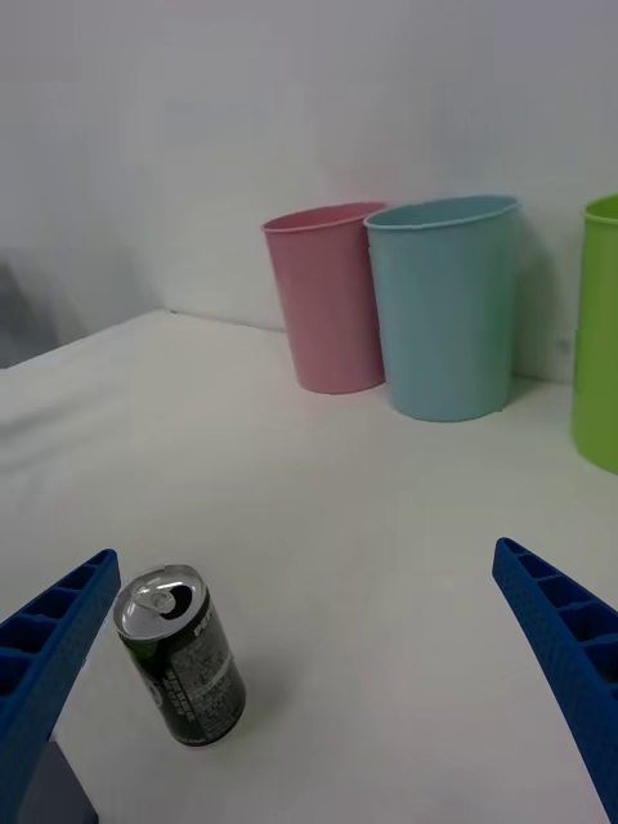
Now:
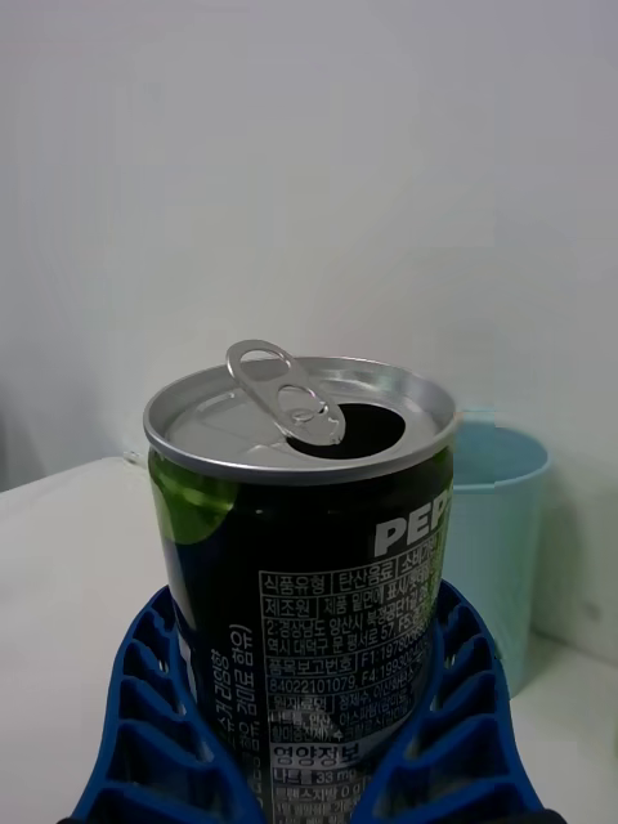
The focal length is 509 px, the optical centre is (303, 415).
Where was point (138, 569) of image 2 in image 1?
[192, 373]
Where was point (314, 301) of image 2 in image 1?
[321, 111]
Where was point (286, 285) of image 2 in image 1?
[295, 100]
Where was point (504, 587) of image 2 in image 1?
[481, 311]
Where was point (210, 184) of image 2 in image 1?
[216, 6]
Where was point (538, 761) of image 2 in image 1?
[508, 439]
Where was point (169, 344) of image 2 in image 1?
[194, 184]
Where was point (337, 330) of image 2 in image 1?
[343, 135]
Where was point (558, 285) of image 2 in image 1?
[529, 48]
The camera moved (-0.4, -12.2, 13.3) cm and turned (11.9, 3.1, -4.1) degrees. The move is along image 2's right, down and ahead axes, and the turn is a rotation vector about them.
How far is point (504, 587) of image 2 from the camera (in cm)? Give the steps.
Same point in image 1: (481, 311)
Lens distortion: small
Corrected for the turn = (481, 311) rotated by (-11.9, -3.1, 4.1) degrees = (451, 430)
Disparity in y = 430 − 587 = -157 px
Pixels from centre = 430 − 415 = 15 px
Depth = (focal length × move down − pixels from centre × move ahead) ÷ disparity = (509 × (-12.2) − 15 × 13.3) ÷ (-157) = (-6209.8 − 199.5) ÷ (-157) = -6409.3 ÷ (-157) = 40.8 cm
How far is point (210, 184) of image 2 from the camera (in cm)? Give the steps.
Same point in image 1: (216, 6)
Lens distortion: too large to triangulate
Depth ≈ 67.4 cm
